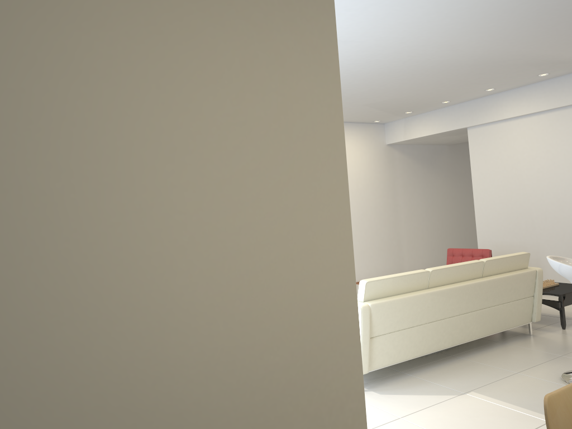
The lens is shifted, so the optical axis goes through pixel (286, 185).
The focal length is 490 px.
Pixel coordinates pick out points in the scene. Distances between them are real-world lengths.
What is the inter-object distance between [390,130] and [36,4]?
9.00 m

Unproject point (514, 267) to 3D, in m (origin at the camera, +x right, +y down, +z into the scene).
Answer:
(2.44, 0.87, 5.27)

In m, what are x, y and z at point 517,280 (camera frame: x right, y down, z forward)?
(2.41, 0.99, 5.15)

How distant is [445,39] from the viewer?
5101mm

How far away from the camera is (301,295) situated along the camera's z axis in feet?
6.39

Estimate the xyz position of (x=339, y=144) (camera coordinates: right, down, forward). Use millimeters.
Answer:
(230, -172, 2108)

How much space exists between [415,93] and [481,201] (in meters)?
2.32

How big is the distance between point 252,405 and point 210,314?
14.9 inches

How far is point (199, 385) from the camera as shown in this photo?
1700mm

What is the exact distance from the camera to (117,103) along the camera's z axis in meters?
1.63

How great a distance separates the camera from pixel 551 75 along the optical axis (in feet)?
23.0

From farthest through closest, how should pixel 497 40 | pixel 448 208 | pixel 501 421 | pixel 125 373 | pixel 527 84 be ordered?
pixel 448 208
pixel 527 84
pixel 497 40
pixel 501 421
pixel 125 373

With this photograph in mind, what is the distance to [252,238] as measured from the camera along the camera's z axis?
1.85 m

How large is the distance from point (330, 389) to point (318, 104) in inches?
45.5

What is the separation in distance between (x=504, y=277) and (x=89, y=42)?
4680 mm

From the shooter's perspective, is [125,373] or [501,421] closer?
[125,373]

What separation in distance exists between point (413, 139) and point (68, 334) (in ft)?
29.2

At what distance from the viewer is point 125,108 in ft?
5.40

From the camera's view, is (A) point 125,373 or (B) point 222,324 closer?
(A) point 125,373

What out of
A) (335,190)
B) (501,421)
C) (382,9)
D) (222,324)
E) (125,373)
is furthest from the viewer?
(382,9)

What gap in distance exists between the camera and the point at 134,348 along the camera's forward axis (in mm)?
1598

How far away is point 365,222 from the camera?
9.69m

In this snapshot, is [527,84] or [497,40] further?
[527,84]
